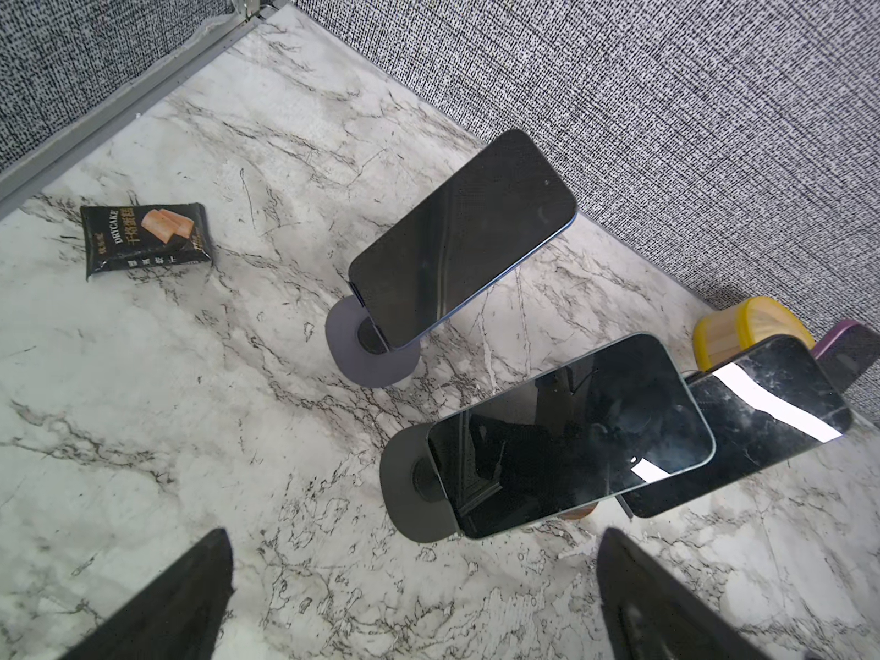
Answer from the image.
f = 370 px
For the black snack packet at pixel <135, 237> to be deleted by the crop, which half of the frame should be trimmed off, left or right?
left
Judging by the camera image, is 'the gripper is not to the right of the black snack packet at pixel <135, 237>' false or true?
false
